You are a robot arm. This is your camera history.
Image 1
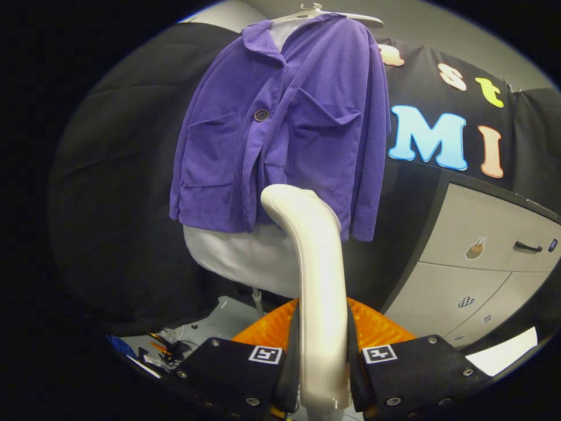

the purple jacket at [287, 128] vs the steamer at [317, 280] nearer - the steamer
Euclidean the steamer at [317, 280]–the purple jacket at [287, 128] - 222 mm
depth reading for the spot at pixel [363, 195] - 259 mm
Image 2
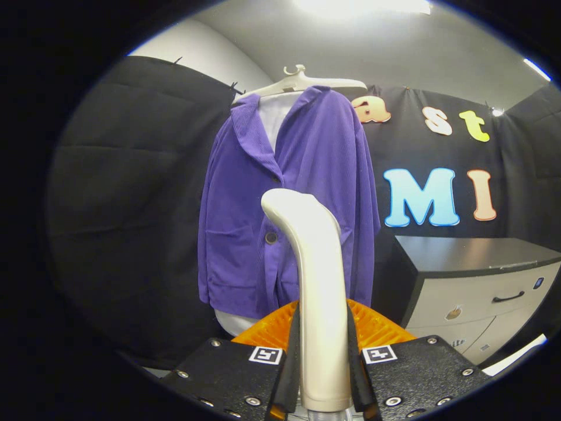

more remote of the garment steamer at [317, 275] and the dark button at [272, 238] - the dark button
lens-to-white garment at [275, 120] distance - 393 mm
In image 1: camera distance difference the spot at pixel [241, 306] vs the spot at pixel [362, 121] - 1033 mm
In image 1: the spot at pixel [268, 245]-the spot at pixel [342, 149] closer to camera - the spot at pixel [342, 149]
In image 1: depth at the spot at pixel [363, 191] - 258 mm
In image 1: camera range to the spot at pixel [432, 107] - 516 mm
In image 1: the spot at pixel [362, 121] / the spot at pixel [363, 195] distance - 126 mm
